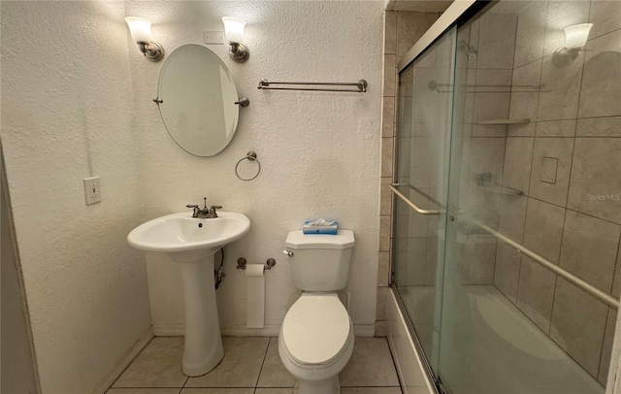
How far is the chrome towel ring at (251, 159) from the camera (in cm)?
175.8
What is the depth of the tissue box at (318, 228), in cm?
172.0
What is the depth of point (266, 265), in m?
1.84
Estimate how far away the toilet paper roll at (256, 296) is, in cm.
187.7
